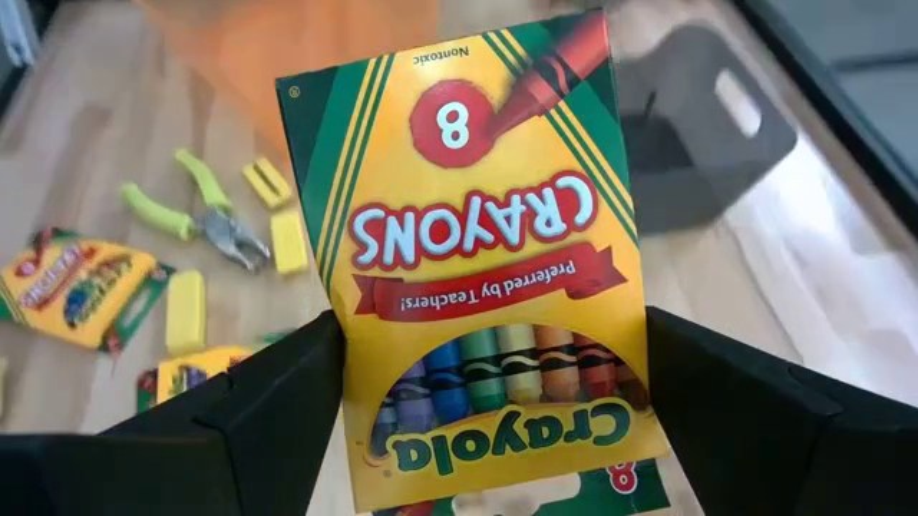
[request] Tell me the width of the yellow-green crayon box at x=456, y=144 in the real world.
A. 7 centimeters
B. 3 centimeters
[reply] A
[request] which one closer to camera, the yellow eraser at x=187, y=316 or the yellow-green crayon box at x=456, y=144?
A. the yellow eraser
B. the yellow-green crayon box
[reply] B
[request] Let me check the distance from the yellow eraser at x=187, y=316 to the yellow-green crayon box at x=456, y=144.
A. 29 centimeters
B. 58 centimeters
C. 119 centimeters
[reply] A
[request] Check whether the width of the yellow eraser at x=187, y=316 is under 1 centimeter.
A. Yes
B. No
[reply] B
